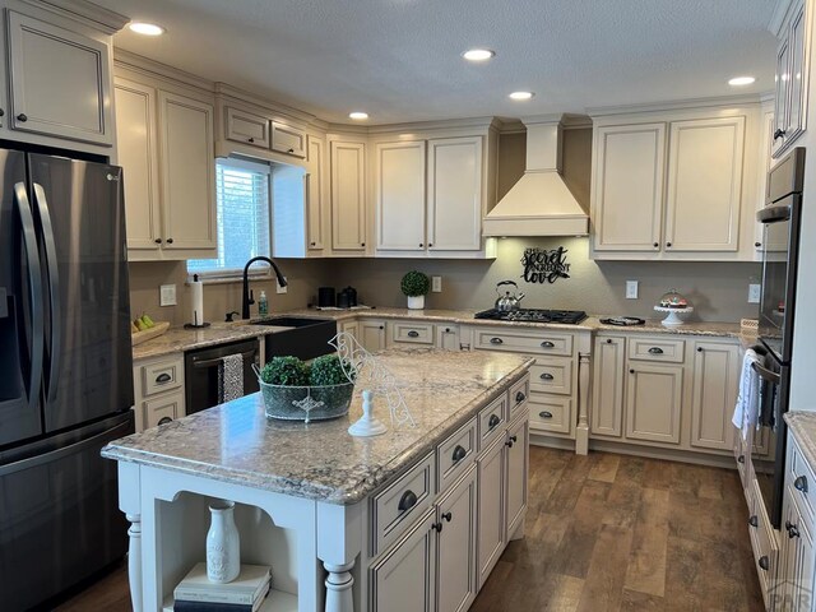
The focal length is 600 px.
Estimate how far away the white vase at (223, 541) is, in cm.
151.2
